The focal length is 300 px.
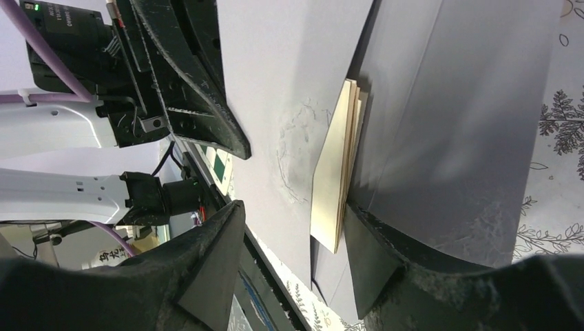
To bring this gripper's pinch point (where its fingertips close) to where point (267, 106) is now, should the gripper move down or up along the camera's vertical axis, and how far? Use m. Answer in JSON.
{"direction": "up", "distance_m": 0.050}

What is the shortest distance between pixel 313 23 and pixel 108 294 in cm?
10.1

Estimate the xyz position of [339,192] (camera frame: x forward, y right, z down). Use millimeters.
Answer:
(133, 20, 10)

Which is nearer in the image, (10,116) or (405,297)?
(405,297)

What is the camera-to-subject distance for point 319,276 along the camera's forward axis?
0.189 metres

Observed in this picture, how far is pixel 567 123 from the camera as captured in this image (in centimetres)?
14.1

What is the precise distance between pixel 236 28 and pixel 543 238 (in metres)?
0.191

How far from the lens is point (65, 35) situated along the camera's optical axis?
228mm

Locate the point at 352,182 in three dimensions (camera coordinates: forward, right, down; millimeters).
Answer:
(130, 25, 6)

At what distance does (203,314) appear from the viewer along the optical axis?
8.5 cm

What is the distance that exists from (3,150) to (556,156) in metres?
0.428

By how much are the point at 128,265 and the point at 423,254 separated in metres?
0.073

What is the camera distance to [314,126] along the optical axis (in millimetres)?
129

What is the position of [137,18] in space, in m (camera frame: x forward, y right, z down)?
(0.189, -0.101, -0.096)

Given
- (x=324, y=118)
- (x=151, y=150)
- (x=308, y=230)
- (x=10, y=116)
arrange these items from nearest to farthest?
1. (x=324, y=118)
2. (x=308, y=230)
3. (x=10, y=116)
4. (x=151, y=150)

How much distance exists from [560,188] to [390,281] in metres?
0.130

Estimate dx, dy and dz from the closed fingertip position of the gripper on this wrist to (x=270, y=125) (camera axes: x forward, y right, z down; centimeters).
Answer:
(0.8, -1.2, -4.1)

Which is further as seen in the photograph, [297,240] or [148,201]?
[148,201]

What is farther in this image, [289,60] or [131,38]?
[131,38]

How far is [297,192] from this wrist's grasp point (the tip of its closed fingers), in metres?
0.014

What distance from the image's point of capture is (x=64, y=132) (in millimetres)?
289

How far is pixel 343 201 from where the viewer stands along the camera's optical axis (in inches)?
5.34

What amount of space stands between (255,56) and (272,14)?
0.085 feet

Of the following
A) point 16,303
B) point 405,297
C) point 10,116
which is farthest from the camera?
point 10,116

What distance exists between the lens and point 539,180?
0.153 m

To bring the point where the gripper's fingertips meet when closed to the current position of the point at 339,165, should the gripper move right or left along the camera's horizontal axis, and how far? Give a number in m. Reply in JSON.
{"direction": "right", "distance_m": 0.020}

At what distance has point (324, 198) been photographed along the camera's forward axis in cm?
14.4
